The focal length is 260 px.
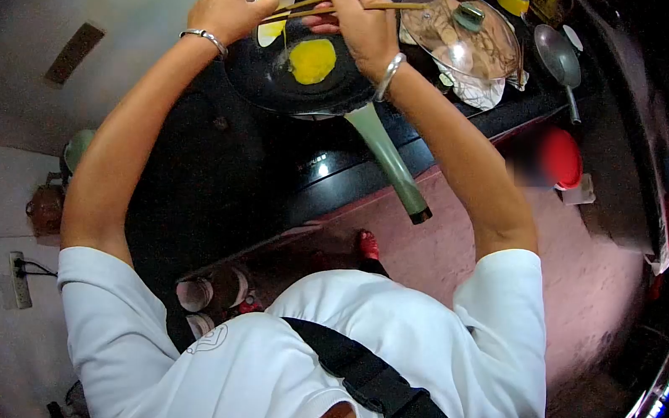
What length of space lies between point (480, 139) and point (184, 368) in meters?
0.33

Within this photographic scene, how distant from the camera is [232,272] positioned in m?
0.97

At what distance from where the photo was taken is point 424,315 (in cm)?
20.0

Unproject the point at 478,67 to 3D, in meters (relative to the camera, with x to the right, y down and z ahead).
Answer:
(0.350, -0.337, 0.476)

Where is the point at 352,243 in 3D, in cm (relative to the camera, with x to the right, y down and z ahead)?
(9.1, 17.2, 128.0)

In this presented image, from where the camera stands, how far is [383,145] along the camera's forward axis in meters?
0.36

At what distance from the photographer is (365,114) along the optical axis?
369 millimetres

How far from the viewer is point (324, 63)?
0.47 metres

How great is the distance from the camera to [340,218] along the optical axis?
1.26 metres

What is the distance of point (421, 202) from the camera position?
337mm

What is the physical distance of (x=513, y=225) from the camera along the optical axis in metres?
0.21

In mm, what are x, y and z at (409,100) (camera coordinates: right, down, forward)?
(72, -103, 224)

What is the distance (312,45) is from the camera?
1.528 ft
